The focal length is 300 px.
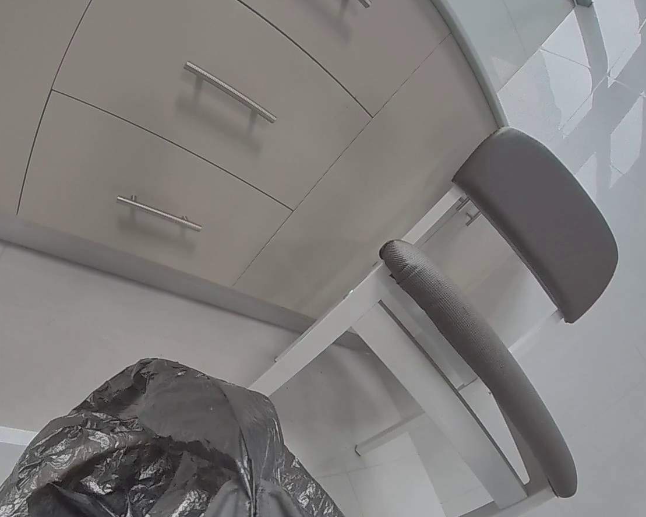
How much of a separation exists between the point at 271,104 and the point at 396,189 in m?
0.33

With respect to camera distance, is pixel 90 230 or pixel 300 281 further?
pixel 300 281

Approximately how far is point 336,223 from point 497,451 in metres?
0.50

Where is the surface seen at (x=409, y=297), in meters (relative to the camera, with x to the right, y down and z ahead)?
(0.086, 0.036, 0.300)

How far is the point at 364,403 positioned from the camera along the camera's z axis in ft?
3.06

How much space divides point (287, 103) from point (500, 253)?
87.4 centimetres

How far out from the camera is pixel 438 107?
57.3 centimetres

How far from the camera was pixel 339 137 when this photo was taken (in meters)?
0.54

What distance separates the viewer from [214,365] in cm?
58.6

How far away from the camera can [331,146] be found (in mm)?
542

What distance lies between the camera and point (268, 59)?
1.342 ft

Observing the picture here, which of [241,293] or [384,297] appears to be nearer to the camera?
[384,297]

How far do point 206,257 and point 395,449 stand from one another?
2.712 ft

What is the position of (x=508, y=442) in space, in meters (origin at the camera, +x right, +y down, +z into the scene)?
(0.225, 0.192, 0.288)

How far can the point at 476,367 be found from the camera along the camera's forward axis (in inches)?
10.47

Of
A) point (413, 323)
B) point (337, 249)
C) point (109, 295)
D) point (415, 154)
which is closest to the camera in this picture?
point (413, 323)

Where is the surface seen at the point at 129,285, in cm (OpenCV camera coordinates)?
(-41.8, 4.6, 56.8)

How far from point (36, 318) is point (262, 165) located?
0.47 metres

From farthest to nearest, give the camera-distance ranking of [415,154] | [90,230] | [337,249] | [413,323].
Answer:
[337,249], [415,154], [90,230], [413,323]

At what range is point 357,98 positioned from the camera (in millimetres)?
503

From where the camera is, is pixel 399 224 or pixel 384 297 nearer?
pixel 384 297

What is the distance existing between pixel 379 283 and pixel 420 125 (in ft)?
1.38

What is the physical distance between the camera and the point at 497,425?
0.29 metres
